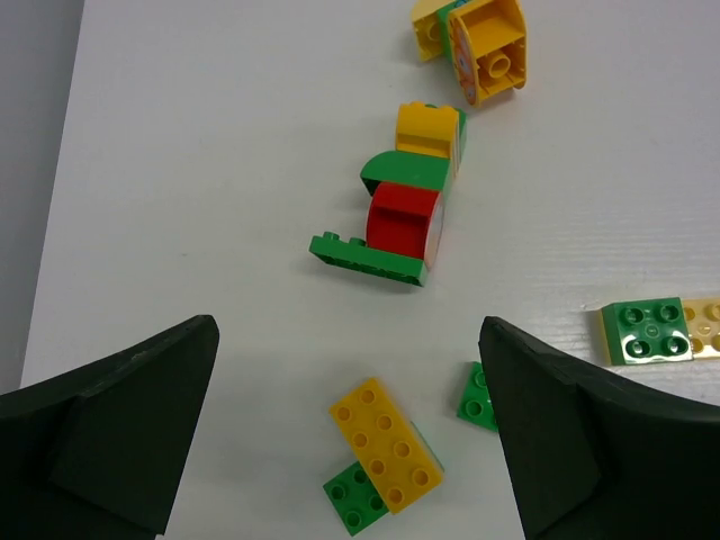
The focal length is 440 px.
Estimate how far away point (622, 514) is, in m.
0.070
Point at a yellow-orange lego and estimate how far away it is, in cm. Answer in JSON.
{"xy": [401, 466], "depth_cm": 22.7}
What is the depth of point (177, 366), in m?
0.120
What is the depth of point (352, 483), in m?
0.246
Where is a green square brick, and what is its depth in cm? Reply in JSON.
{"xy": [476, 407], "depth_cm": 23.5}
